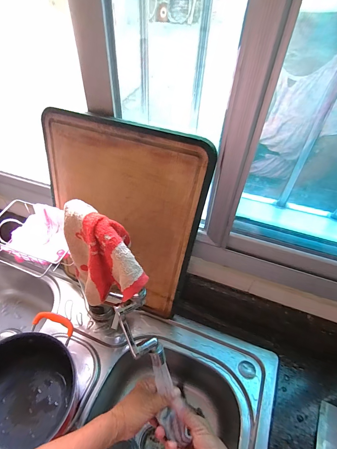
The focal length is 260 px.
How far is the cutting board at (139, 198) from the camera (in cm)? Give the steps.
Edges: (202, 138), (153, 313)
Physical size ≈ 35.7 cm
Apparent size = √((202 - 153)² + (313 - 138)²) = 182 px
Depth = focal length · physical size / apparent size = 260 · 35.7 / 182 = 51.0 cm
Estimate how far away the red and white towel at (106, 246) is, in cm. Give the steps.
Edges: (82, 200), (123, 302)
Physical size ≈ 15.9 cm
Apparent size = √((123 - 82)² + (302 - 200)²) = 110 px
Depth = focal length · physical size / apparent size = 260 · 15.9 / 110 = 37.6 cm
